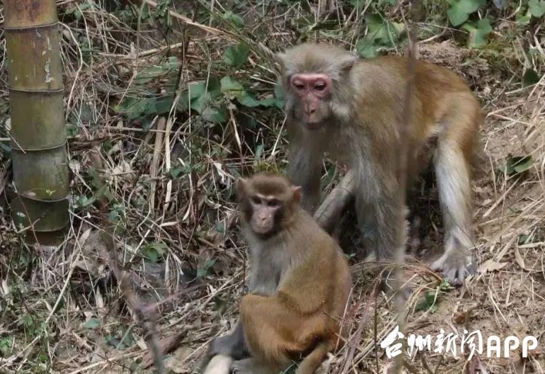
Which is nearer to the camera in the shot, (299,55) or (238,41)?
(299,55)

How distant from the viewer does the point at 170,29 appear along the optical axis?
32.8 feet

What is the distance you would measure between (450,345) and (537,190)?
2146mm

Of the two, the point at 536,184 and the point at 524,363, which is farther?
the point at 536,184

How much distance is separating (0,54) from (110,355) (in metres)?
3.75

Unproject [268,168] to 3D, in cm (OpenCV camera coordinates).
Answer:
(-4, -19, 886)

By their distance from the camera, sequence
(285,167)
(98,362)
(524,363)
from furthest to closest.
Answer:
(285,167)
(98,362)
(524,363)

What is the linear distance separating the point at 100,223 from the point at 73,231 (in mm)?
270

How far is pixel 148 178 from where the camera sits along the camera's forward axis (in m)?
9.00

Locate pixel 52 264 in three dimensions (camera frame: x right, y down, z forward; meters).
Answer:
(-2.09, 0.74, 8.35)

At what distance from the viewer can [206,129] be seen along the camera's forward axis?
9.21 meters

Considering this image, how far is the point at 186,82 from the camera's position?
9.44m

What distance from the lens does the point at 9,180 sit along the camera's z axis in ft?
28.1

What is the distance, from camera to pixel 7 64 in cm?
840

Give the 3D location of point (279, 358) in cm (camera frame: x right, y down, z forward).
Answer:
(5, 125, 643)

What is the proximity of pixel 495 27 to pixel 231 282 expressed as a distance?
4358 millimetres

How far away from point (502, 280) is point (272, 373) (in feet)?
7.20

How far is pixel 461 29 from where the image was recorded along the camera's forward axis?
9.83 m

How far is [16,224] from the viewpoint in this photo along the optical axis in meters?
8.29

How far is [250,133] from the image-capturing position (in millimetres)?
9436

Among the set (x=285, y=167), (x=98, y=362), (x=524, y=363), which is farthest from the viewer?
(x=285, y=167)

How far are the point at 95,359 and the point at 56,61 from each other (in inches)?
105
